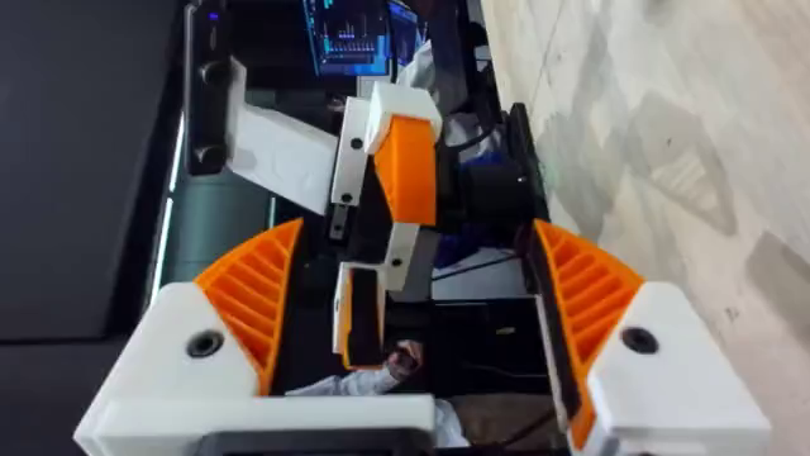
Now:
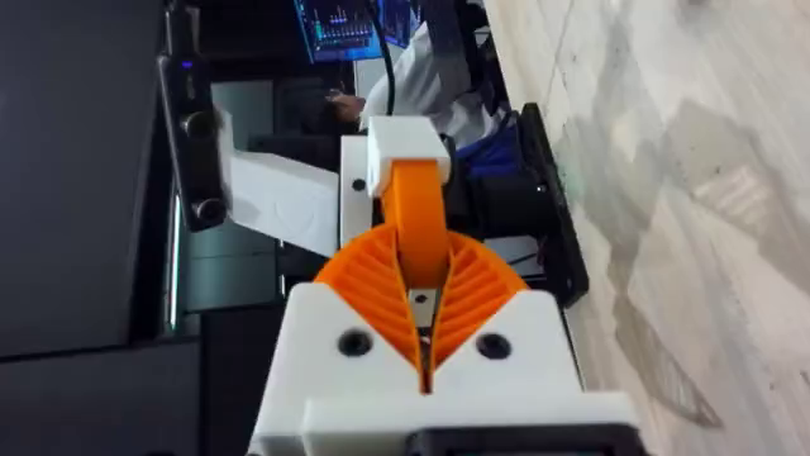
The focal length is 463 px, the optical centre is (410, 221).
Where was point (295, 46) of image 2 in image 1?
[302, 57]
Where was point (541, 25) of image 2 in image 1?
[532, 32]
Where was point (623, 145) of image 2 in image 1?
[596, 126]
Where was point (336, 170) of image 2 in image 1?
[335, 132]
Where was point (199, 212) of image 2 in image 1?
[201, 156]
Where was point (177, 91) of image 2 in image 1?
[201, 40]
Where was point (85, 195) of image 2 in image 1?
[77, 183]
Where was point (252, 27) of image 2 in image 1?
[262, 35]
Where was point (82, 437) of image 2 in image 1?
[42, 429]
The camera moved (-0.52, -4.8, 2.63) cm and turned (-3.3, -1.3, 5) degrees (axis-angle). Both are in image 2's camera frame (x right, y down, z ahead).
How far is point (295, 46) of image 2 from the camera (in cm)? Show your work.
Match in image 1: (302, 57)
Lens distortion: small
Corrected for the turn = (302, 57) rotated by (3.3, 1.3, -5) degrees = (296, 37)
Disparity in y = 37 - 46 = -9 px, too small to triangulate
Depth ≈ 220.9 cm
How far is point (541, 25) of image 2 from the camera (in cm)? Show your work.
Match in image 1: (532, 32)
Lens distortion: small
Corrected for the turn = (532, 32) rotated by (3.3, 1.3, -5) degrees = (528, -12)
Disparity in y = -12 - 25 = -37 px
Pixels from centre = -12 - 221 = -233 px
Depth = (focal length * move down - pixels from centre * move ahead) / disparity = (463 * (-4.8) - (-233) * 2.63) / (-37) = (-2222.4 - (-612.79)) / (-37) = -1609.61 / (-37) = 43.5 cm
